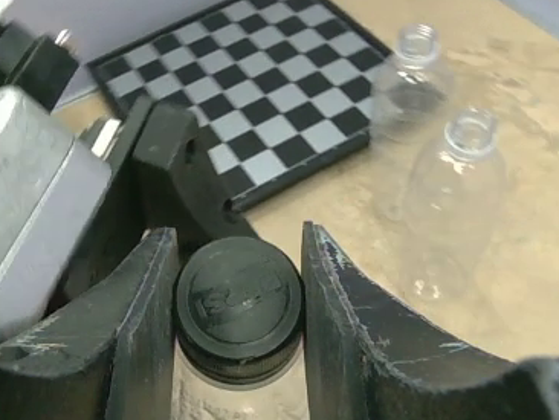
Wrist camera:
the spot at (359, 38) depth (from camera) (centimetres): 71.5
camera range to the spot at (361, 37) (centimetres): 71.7
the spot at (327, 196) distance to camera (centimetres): 61.0
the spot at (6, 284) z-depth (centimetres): 8.9
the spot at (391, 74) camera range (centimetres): 46.2
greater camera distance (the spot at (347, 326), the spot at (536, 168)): spot at (536, 168)
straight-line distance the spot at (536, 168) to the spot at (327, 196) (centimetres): 20.9
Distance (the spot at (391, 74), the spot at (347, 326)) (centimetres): 40.1
